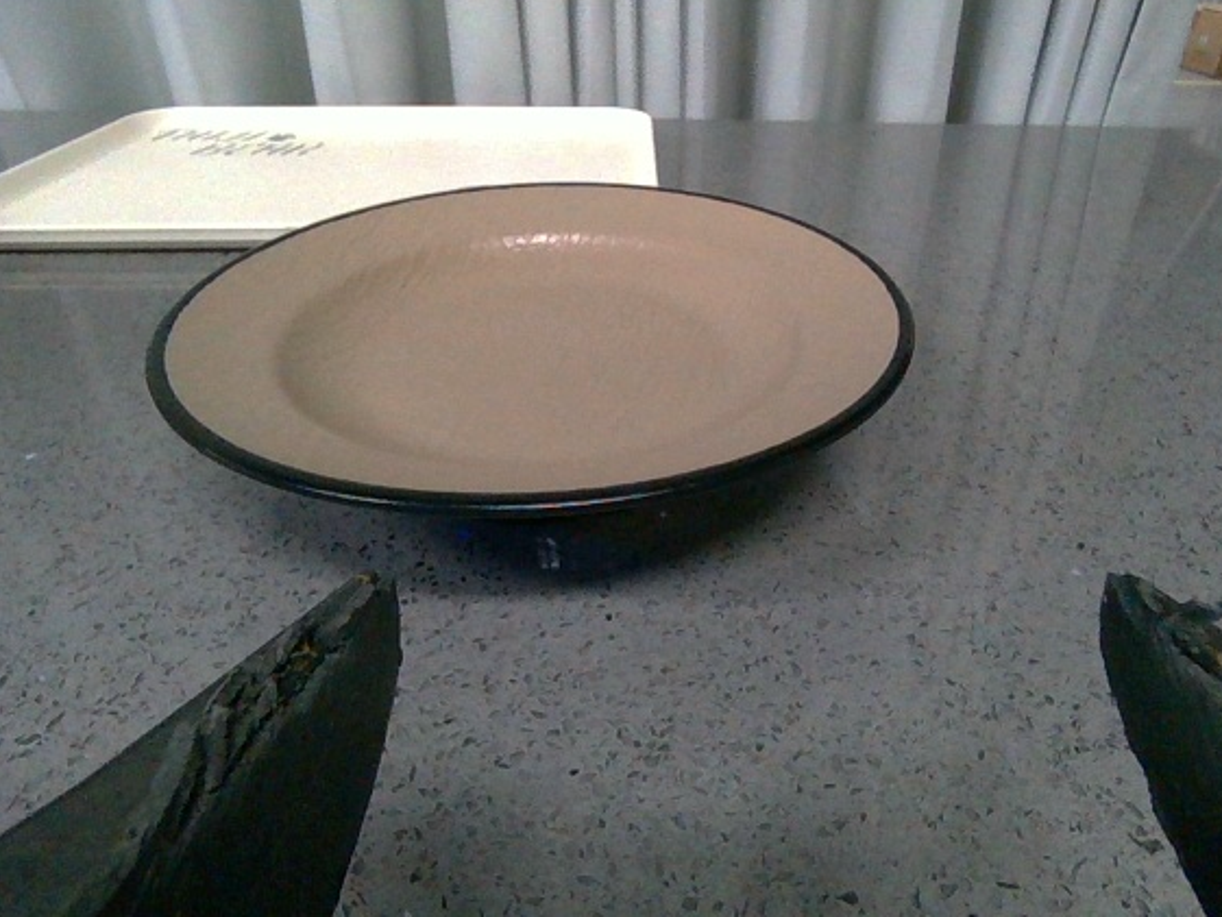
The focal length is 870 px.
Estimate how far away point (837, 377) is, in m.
0.234
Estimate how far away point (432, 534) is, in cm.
24.2
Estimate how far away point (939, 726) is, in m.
0.188
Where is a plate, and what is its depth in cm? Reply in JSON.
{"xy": [526, 349], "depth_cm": 29.5}
